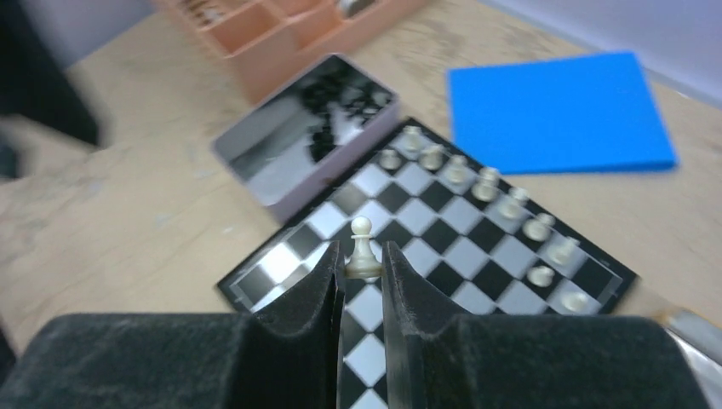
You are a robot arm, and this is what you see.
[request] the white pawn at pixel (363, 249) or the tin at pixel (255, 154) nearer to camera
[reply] white pawn
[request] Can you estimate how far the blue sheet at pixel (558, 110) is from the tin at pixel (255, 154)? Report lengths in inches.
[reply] 14.1
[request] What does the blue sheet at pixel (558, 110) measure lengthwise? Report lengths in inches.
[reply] 8.9
